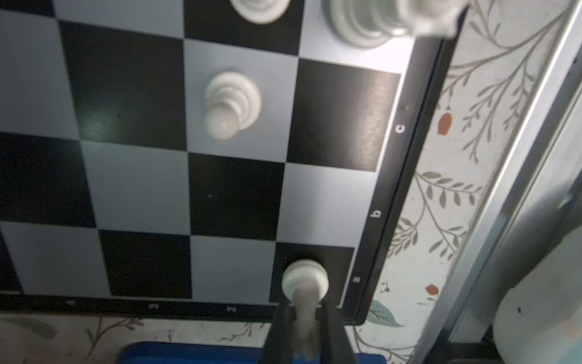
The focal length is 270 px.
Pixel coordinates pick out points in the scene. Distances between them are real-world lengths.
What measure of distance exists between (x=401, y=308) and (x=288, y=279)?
8.2cm

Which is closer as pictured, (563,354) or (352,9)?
(352,9)

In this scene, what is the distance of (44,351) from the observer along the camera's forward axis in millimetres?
157

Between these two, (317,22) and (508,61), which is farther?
(508,61)

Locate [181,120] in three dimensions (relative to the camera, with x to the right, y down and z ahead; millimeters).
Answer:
(-33, -18, 84)

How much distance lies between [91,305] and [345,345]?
10.5 centimetres

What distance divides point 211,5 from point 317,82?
3.4cm

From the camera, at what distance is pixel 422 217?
0.126 meters

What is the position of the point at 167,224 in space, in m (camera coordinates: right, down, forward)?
(-0.044, 0.014, 0.103)

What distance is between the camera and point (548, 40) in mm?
91

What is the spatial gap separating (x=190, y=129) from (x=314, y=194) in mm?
46

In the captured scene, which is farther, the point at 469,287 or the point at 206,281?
the point at 469,287

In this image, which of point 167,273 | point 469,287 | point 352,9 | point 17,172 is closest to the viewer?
point 352,9

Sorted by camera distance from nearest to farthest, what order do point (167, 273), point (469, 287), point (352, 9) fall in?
point (352, 9) → point (167, 273) → point (469, 287)

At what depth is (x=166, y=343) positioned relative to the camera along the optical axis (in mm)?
157

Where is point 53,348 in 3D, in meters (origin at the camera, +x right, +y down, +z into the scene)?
(-0.124, 0.080, 0.156)

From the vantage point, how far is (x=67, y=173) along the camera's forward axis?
0.092m

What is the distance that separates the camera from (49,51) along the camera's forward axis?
0.075 meters

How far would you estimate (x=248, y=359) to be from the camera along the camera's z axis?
0.159 metres

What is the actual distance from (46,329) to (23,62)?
13.3 cm

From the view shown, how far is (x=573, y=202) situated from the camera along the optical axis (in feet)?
0.410

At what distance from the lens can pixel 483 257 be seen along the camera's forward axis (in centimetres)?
13.9
